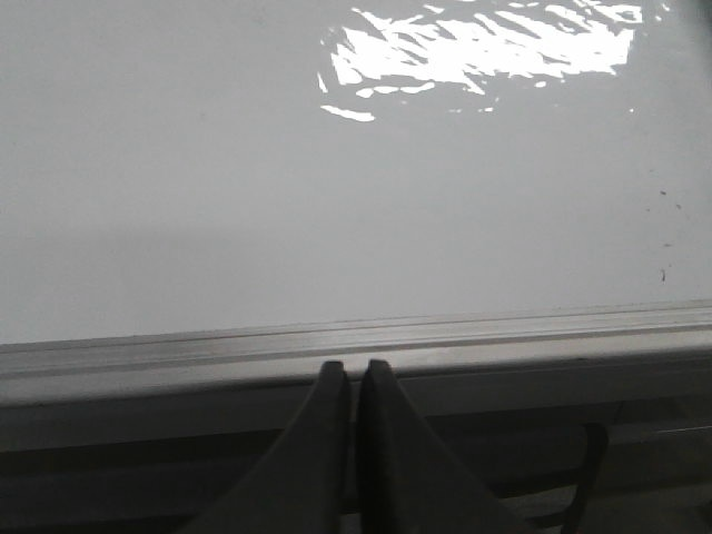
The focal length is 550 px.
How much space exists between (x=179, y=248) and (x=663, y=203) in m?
0.171

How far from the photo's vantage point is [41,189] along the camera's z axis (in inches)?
7.20

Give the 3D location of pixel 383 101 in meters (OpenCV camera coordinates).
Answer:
(0.010, -0.051, 0.197)

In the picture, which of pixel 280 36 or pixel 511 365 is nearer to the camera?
pixel 511 365

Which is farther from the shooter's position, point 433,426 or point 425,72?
point 425,72

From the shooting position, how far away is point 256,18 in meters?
0.199

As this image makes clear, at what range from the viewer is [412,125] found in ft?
0.645

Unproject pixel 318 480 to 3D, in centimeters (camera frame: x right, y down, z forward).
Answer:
(-0.5, 3.0, 7.1)

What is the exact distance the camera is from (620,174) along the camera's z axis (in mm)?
199

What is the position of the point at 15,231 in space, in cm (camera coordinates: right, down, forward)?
(-11.1, -0.4, 17.9)

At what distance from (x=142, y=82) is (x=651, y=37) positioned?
189 millimetres

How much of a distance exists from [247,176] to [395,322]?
0.233 ft

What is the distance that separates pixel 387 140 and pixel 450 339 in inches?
2.86

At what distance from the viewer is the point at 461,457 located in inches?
7.72

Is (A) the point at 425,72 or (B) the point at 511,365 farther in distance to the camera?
(A) the point at 425,72

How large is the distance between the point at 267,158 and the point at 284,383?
0.076 metres

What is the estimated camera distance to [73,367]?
164mm

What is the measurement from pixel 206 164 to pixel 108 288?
0.052m

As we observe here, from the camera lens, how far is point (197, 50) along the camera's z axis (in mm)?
195

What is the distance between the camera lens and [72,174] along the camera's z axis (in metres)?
0.185

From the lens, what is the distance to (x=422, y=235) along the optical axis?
0.190 metres
